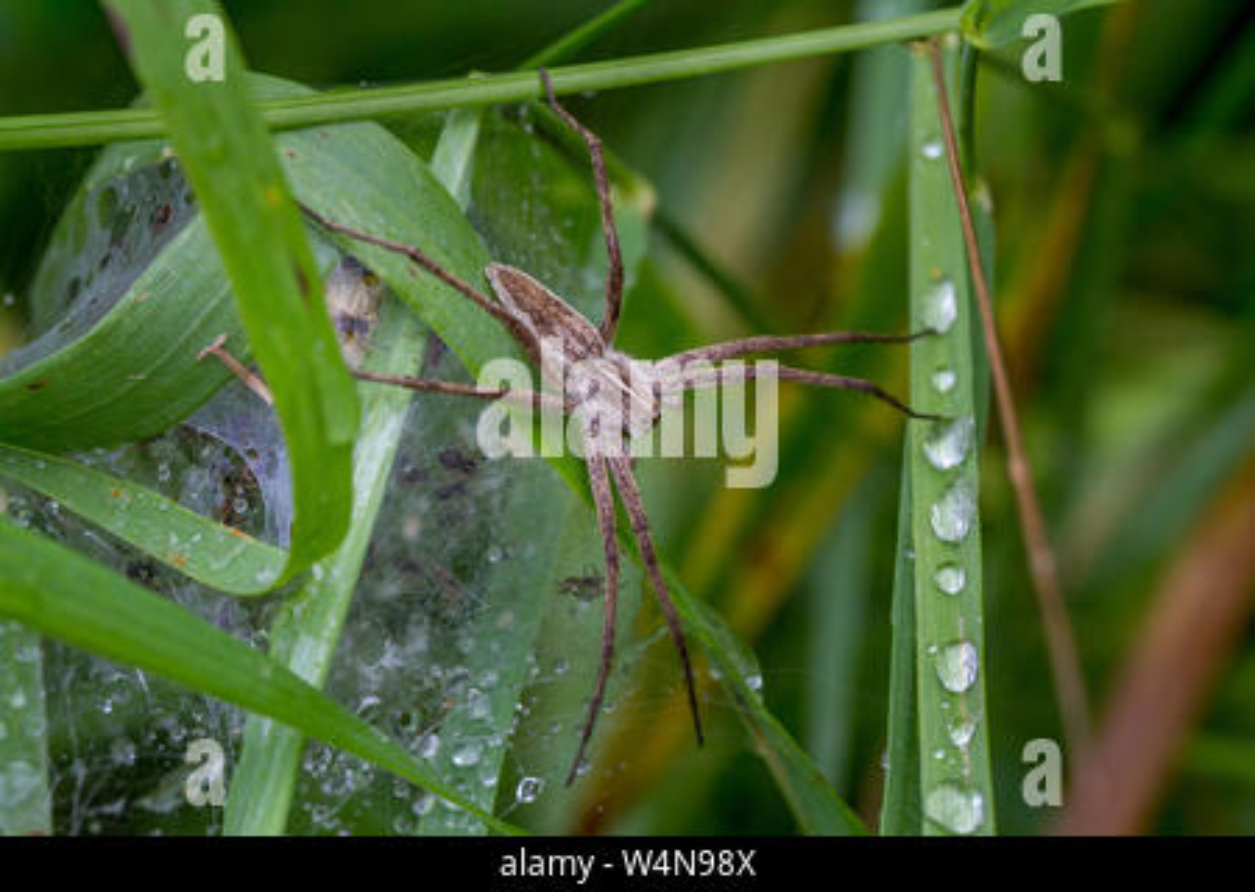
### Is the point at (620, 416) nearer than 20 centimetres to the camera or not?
Yes.

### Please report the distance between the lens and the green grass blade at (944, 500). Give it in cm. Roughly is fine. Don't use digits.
Nine centimetres.

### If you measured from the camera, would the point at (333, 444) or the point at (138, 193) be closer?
The point at (333, 444).

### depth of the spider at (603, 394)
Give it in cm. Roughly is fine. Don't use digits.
Ten centimetres.

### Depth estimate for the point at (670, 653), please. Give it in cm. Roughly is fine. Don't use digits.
Nine centimetres.

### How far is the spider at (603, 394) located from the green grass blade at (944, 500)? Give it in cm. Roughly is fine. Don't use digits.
Two centimetres.

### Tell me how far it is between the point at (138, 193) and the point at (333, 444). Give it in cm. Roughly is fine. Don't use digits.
Three centimetres.

